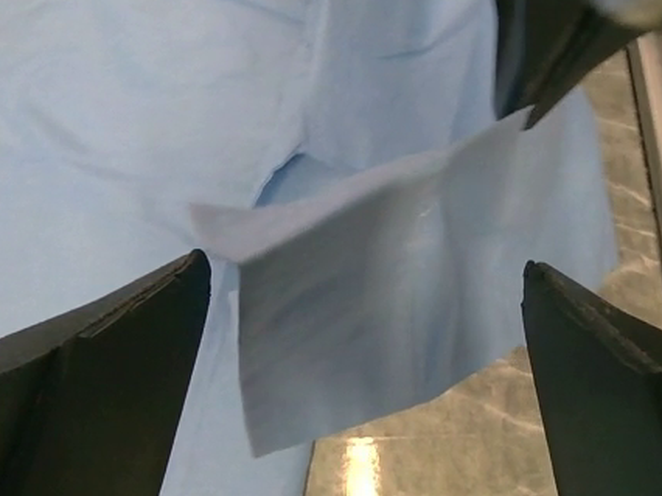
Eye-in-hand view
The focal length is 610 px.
Prompt: Could you tell me how far to the left or right the cloth located at (177, 30) is from the fingers?
Response: left: 16.4 cm

Prompt: how far in front of the tool tip is the cloth located at (177, 30), along the approach
Response: 32.4 cm

